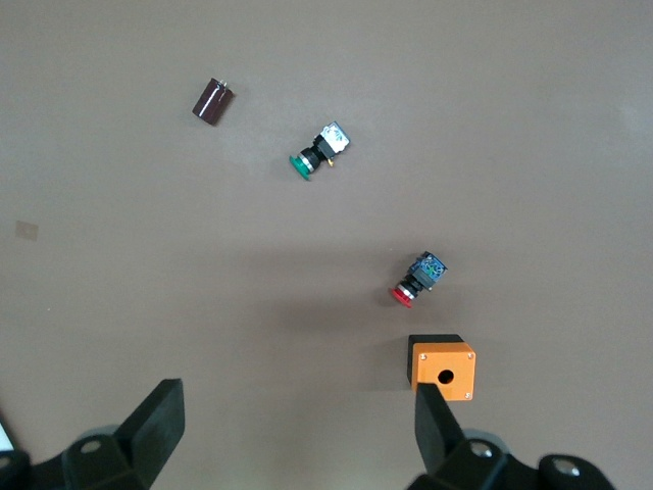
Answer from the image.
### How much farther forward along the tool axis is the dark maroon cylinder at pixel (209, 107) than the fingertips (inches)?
Approx. 14.3 in.

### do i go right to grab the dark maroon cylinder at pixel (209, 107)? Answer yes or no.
No.

